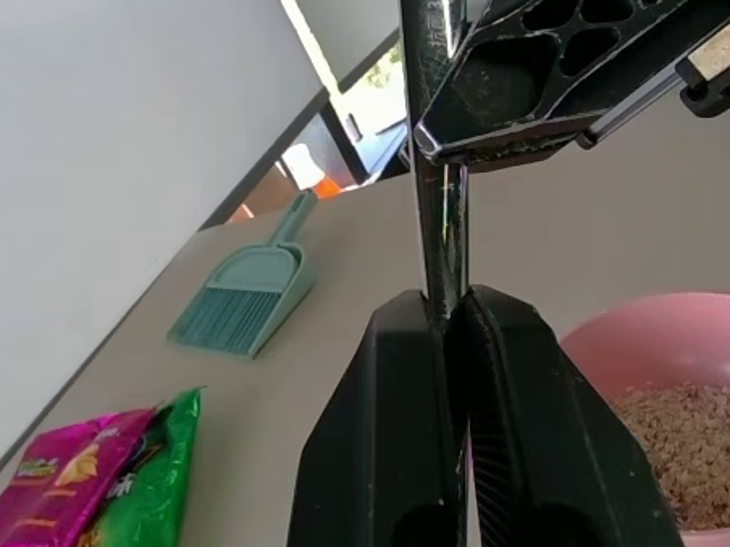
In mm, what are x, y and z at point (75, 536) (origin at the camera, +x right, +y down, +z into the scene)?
(-181, 165, 403)

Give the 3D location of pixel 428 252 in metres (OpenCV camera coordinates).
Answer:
(0.009, -0.003, 0.092)

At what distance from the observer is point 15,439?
0.708m

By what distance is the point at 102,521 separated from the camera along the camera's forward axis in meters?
0.410

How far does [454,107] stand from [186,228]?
0.952 metres

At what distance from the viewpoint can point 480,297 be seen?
0.086 meters

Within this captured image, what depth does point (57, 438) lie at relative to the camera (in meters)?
0.519

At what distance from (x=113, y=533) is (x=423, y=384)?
391 millimetres

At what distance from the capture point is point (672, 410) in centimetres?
30.2

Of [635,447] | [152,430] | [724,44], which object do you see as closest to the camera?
[635,447]

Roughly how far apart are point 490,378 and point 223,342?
0.524 meters

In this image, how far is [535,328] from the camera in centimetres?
7.9

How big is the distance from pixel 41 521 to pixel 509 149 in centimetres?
43.1

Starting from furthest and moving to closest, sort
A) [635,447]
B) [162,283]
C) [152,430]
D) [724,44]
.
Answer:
[162,283] > [152,430] > [724,44] > [635,447]

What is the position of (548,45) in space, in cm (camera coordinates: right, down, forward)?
(2.7, -3.4, 9.2)

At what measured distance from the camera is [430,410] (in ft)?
0.219

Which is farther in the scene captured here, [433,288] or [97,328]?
[97,328]

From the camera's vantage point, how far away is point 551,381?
0.229 feet

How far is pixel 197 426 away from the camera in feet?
1.658

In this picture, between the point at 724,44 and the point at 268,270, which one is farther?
the point at 268,270

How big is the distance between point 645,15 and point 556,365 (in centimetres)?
5.8

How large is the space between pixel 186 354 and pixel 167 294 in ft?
0.509

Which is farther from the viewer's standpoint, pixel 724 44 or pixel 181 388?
pixel 181 388
